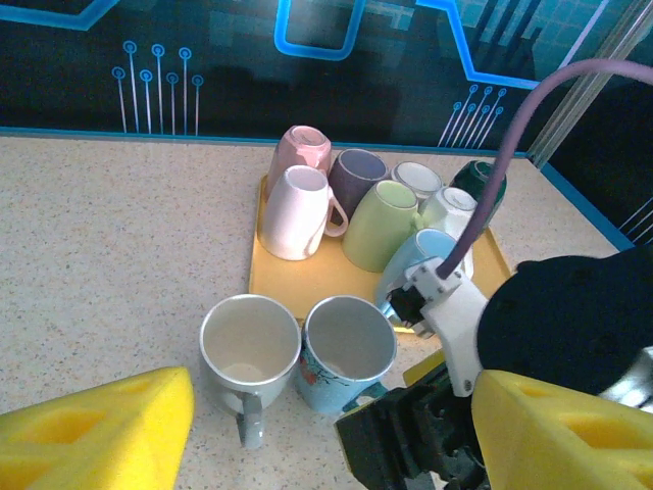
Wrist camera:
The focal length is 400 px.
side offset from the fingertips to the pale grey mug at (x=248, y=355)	Left by 8.2cm.
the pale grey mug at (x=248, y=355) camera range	38.8cm.
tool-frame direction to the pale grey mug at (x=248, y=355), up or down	Down.
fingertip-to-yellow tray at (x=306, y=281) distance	40.3cm.
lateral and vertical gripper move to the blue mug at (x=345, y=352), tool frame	Right by 1.3cm; down by 20.6cm.
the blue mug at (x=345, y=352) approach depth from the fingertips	24.0cm.
